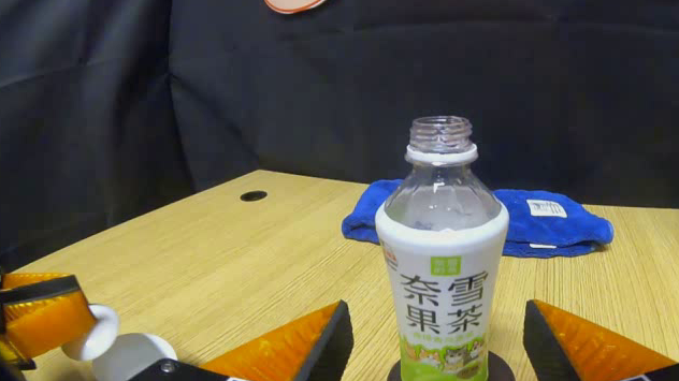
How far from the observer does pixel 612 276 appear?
266 mm

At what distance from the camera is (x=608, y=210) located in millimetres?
383

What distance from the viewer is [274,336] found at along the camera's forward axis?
12.2cm

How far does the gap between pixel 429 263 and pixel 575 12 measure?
41.2cm

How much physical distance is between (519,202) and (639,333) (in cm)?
25.1

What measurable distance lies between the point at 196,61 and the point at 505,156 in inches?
33.56

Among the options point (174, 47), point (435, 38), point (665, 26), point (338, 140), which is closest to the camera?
point (665, 26)

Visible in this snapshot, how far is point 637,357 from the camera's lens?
2.62 inches

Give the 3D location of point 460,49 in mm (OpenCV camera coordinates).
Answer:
(159, -223, 420)

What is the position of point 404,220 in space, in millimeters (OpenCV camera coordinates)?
(25, 13, 132)

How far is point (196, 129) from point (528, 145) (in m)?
0.898

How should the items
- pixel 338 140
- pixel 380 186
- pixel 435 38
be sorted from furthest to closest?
pixel 338 140, pixel 380 186, pixel 435 38

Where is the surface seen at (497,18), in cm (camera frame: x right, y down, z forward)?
(19.7, -26.0, 36.6)

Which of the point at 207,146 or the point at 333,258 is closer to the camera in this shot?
the point at 333,258

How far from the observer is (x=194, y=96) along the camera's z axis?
0.916m

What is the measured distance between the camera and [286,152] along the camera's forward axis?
0.765 meters

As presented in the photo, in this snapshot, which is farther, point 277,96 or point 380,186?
point 277,96

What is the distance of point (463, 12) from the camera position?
1.285 ft

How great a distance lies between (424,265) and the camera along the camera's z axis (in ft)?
0.425

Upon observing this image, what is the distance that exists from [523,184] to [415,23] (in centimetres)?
32.3

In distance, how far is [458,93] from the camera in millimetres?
453

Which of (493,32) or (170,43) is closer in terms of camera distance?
(493,32)

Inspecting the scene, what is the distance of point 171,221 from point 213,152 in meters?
0.384
